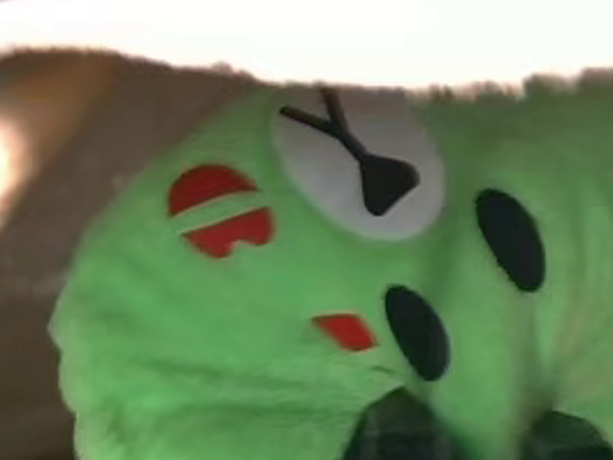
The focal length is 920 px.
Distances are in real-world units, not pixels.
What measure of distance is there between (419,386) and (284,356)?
0.054ft

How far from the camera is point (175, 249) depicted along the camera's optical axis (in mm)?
109

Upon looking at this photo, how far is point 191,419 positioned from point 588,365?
0.045 metres

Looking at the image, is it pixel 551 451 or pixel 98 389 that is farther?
pixel 98 389

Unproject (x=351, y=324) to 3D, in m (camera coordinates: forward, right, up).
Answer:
(0.100, 0.005, -0.010)

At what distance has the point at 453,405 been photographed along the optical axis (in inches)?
3.57

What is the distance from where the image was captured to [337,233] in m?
0.102

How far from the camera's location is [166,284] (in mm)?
108

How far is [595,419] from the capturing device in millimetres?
98

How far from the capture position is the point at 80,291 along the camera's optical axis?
11.3 centimetres

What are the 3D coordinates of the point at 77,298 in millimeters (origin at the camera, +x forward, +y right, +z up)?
(113, -27, -8)

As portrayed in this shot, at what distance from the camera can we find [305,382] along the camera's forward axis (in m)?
0.101

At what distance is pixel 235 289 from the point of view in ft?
0.345

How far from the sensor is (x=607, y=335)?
98 mm

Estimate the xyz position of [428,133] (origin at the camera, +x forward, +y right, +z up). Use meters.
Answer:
(0.104, 0.014, 0.011)

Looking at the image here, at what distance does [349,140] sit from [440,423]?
0.115 ft
